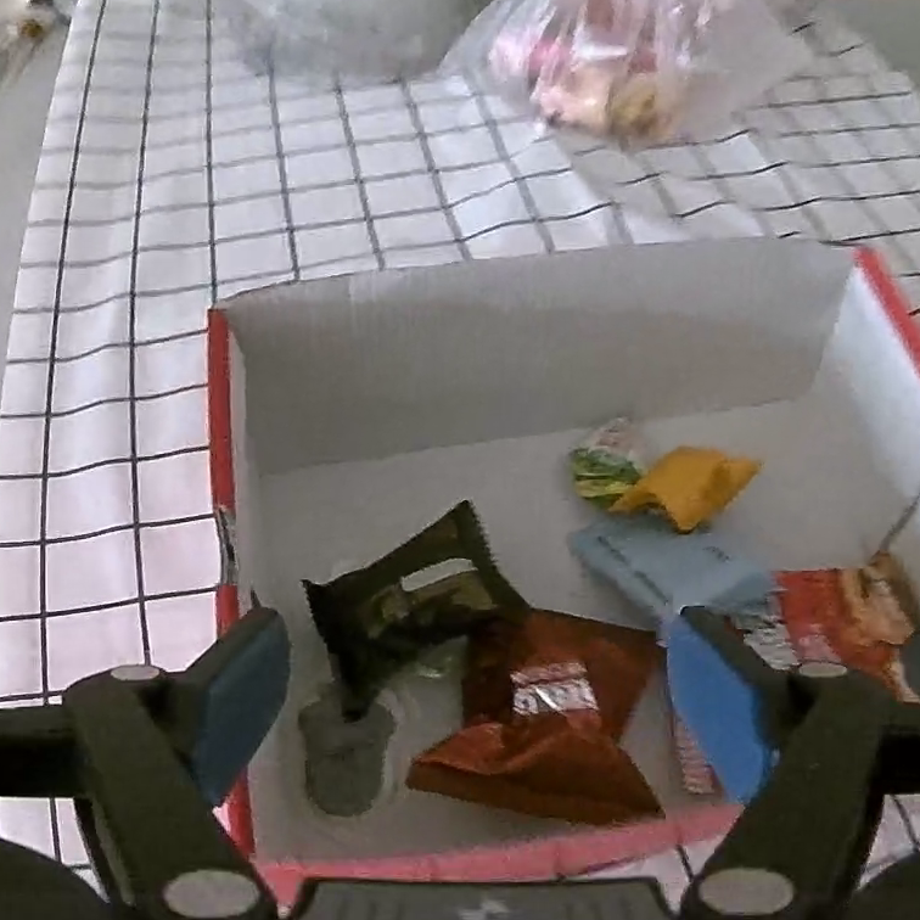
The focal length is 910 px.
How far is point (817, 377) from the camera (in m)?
0.428
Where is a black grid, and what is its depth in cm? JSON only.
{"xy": [189, 177], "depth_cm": 55.5}
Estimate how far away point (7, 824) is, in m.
0.299
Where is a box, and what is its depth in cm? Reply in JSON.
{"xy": [371, 402], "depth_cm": 39.1}
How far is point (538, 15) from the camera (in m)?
0.552
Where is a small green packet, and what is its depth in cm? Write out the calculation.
Position in the image: (432, 588)
Endpoints: (329, 650), (493, 559)
Size in the image = √((493 - 329)² + (650 - 559)²) = 188 px
Actual size ≈ 7.2 cm
Depth = focal length · actual size / size in the image = 910 · 7.2 / 188 = 34.9 cm
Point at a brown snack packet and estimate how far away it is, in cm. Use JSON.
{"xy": [554, 688], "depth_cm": 29.8}
